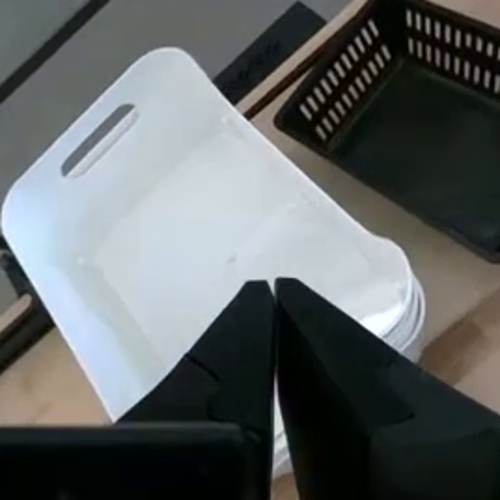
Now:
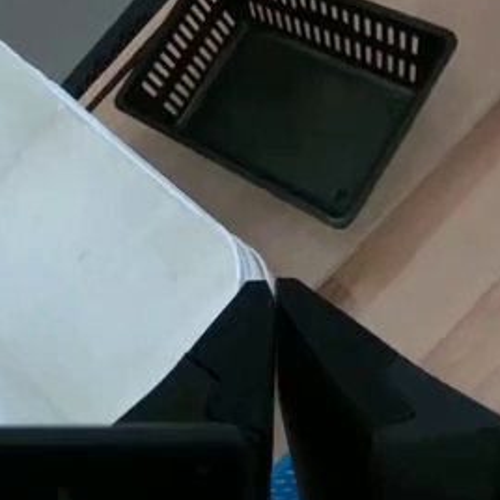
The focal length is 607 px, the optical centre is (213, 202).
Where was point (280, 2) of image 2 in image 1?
[443, 41]
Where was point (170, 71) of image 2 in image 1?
[326, 97]
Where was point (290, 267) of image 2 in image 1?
[435, 297]
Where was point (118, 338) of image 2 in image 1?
hidden
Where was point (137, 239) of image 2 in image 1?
[285, 251]
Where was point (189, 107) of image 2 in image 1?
[339, 132]
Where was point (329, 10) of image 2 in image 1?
[495, 51]
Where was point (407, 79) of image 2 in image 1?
out of view
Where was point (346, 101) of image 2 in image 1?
out of view
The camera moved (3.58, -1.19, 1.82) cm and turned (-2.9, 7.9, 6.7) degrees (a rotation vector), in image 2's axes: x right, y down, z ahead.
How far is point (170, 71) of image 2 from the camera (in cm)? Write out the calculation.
Match in image 1: (326, 97)
Lens distortion: small
With the camera's turn undone = (326, 97) rotated by (2.9, -7.9, -6.7) degrees = (227, 59)
Parallax in x = 227 - 170 = 57 px
Pixels from centre = 227 - 213 = 14 px
Depth = (focal length · move right - pixels from centre · move ahead) / parallax = (607 · 3.58 - 14 · 1.82) / 57 = (2173.06 - 25.48) / 57 = 2147.58 / 57 = 37.7 cm
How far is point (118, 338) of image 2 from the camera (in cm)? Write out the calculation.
Match in image 1: hidden, so can't triangulate
Depth by eye ≈ 31.0 cm
